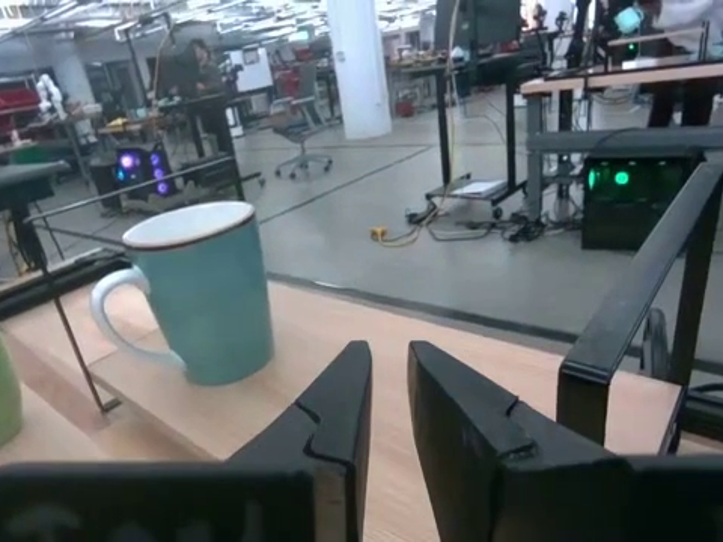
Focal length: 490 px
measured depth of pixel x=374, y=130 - 16.2 ft
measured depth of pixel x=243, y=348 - 1.2 ft
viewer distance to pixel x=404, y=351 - 1.2 ft
